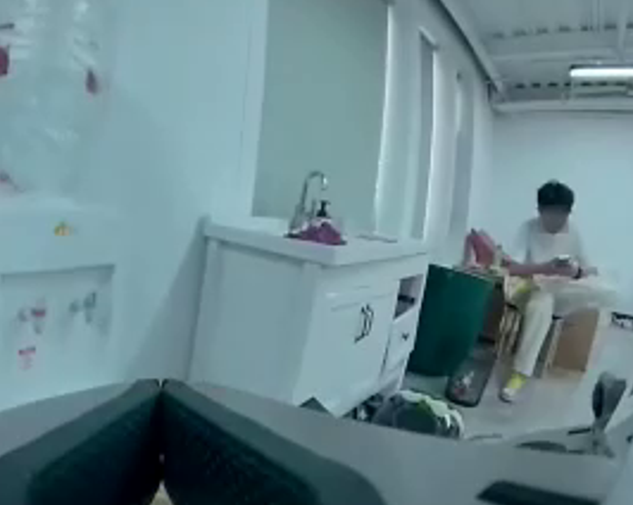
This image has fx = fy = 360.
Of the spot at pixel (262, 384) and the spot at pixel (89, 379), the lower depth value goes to the spot at pixel (89, 379).
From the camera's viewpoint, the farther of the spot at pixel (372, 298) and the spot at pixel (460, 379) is the spot at pixel (460, 379).
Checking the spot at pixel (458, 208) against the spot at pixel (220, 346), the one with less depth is the spot at pixel (220, 346).
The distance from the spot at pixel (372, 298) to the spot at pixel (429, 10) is 2.9 meters.
